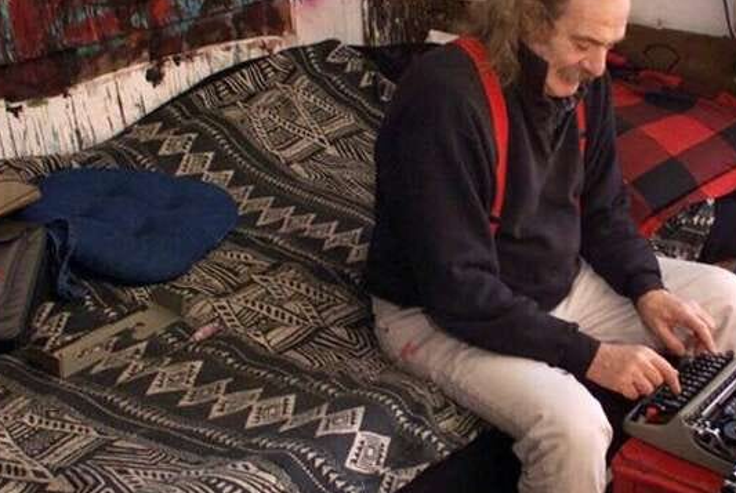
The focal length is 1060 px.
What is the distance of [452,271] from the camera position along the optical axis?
188 centimetres

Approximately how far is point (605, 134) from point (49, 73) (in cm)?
142

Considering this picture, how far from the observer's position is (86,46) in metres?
2.81

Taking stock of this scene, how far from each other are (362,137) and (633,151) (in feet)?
2.78

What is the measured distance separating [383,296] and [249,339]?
29cm

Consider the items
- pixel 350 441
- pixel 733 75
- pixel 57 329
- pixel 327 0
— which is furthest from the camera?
pixel 327 0

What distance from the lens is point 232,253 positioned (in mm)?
2540

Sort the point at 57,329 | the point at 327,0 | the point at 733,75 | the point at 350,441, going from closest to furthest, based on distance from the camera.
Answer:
the point at 350,441
the point at 57,329
the point at 733,75
the point at 327,0

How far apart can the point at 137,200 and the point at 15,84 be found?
426 mm

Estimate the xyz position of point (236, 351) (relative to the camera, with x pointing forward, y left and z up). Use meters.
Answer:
(2.16, 0.25, -0.21)

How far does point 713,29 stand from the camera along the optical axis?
275 cm

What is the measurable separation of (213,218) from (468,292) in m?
0.89

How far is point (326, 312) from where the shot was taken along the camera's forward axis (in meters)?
2.29

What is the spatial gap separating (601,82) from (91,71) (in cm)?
139

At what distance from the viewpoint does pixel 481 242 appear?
1.92 metres

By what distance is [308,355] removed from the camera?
2.14 meters

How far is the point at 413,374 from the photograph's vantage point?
2034 millimetres

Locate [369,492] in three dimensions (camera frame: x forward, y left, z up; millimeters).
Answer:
(1739, -5, -400)

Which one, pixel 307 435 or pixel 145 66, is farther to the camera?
pixel 145 66

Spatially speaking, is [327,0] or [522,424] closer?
[522,424]

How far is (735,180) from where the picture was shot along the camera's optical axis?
8.10ft

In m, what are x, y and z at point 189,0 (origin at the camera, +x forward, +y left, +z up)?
(3.00, 0.48, 0.68)

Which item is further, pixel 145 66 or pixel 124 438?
pixel 145 66
